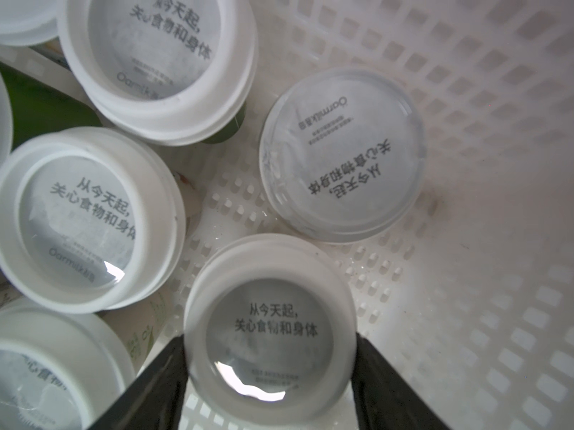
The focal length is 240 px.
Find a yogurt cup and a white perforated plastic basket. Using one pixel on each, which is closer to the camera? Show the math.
Yogurt cup: at (163, 58), depth ≈ 8.9 cm
White perforated plastic basket: at (481, 308), depth ≈ 12.3 cm
Comparison: 8.9 < 12.3
Closer to the camera: yogurt cup
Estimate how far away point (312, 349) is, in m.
0.082
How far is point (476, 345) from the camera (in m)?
0.119
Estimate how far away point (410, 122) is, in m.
0.102
